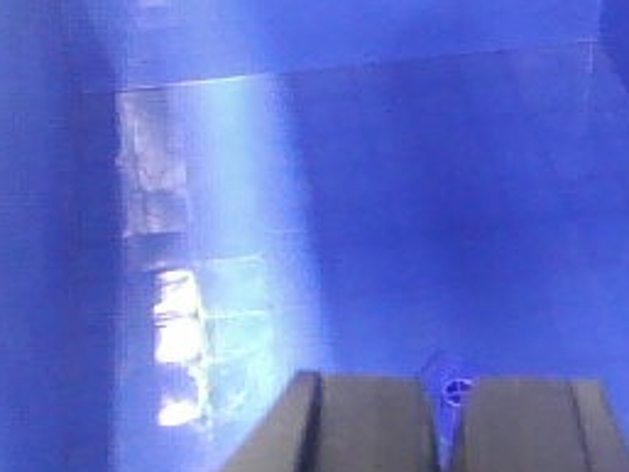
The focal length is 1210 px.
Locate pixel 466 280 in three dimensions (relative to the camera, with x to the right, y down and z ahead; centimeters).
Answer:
(7.2, 2.1, 57.2)

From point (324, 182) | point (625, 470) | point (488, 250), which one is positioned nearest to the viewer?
point (625, 470)

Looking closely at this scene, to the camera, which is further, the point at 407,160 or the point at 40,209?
the point at 407,160

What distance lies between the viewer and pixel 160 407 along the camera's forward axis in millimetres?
526

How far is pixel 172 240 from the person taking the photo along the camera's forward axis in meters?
0.60

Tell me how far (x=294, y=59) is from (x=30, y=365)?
29.3cm

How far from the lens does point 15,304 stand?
45.6cm

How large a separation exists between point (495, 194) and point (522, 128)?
0.06 meters

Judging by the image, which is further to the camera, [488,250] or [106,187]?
[106,187]

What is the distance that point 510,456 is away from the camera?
0.10 metres

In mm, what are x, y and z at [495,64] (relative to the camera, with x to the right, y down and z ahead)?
(105, -100, 699)

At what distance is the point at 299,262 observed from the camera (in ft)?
1.93

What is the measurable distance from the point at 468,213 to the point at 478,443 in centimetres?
50.8

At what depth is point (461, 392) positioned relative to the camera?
1.590 ft

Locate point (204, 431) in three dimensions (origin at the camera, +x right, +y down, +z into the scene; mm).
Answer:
(-45, 81, 514)

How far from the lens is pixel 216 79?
27.56 inches

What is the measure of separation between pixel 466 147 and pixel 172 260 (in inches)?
6.65

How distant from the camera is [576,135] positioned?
648mm

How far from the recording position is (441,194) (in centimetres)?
61.9

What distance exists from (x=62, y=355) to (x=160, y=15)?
0.743 ft

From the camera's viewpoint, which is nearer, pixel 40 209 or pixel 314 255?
pixel 40 209

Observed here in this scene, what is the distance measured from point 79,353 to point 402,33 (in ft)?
0.89

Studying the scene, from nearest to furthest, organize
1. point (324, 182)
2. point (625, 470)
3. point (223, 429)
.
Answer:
1. point (625, 470)
2. point (223, 429)
3. point (324, 182)
